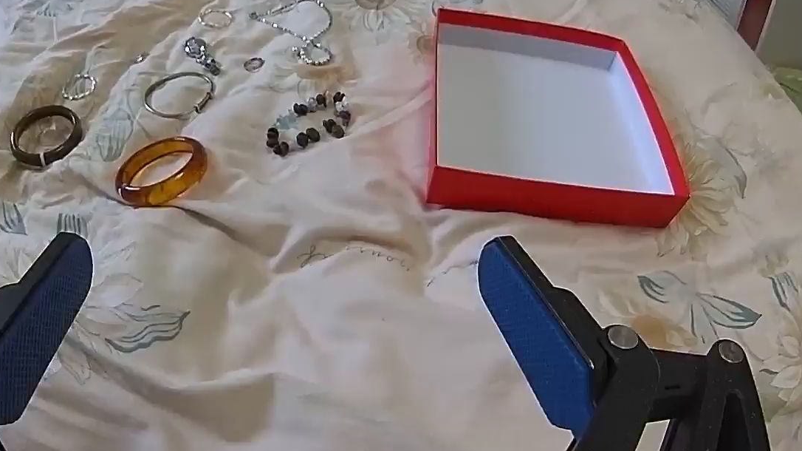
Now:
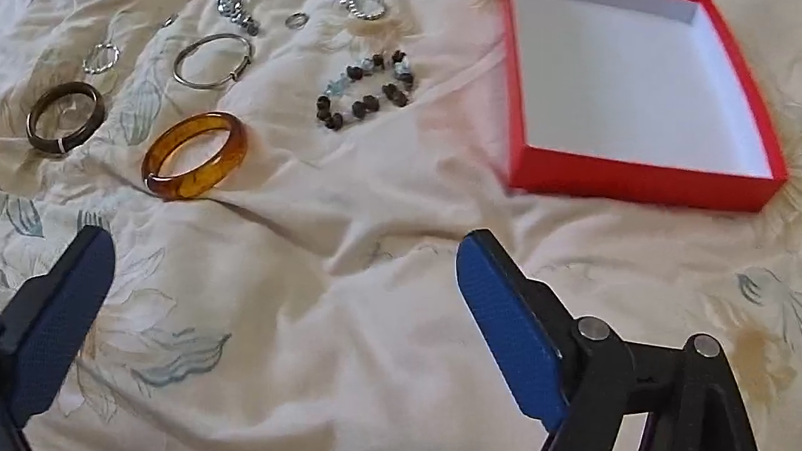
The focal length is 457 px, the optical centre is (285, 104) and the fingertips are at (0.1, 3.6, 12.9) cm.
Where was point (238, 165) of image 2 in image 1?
[198, 179]
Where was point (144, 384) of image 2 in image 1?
[115, 349]
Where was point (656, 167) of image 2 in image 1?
[563, 185]
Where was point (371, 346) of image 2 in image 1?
[306, 324]
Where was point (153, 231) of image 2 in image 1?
[125, 230]
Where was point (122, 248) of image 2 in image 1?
[97, 245]
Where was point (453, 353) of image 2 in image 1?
[375, 327]
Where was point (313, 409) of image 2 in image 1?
[257, 370]
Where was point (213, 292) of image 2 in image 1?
[176, 278]
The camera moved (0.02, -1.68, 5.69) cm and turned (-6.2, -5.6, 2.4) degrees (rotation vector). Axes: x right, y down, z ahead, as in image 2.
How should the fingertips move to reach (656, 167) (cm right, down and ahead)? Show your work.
In image 1: (563, 185)
Lens distortion: too large to triangulate
Depth ≈ 18.1 cm
Right of the camera ≈ 19.7 cm
Down from the camera ≈ 3.3 cm
From the fingertips = (right, down, depth) − fingertips = (19.7, 3.3, 18.1) − (0.1, 3.6, 12.9) = (19.6, -0.3, 5.2) cm
Between the fingers? no
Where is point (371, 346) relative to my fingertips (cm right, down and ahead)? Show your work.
In image 1: (306, 324)
Lens distortion: too large to triangulate
Depth ≈ 19.0 cm
Right of the camera ≈ 4.0 cm
Down from the camera ≈ 11.3 cm
From the fingertips = (right, down, depth) − fingertips = (4.0, 11.3, 19.0) − (0.1, 3.6, 12.9) = (3.9, 7.7, 6.1) cm
Between the fingers? no
